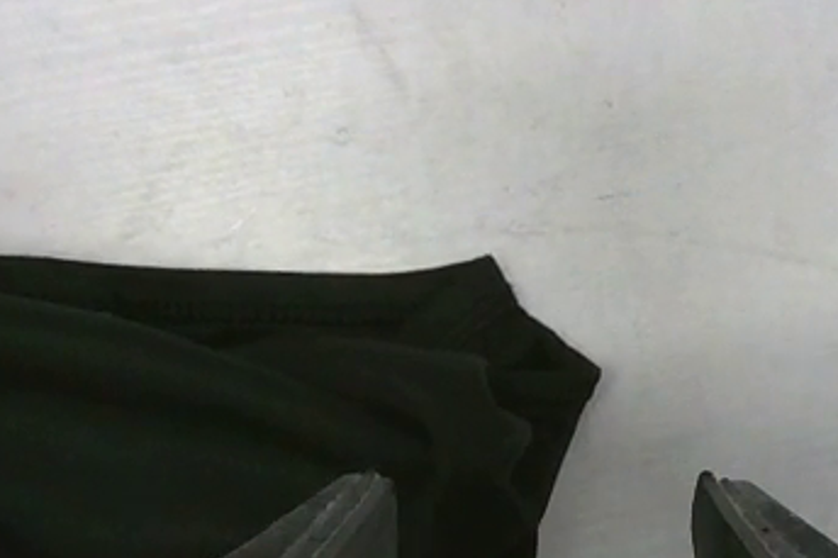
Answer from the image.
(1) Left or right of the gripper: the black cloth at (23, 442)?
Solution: Left
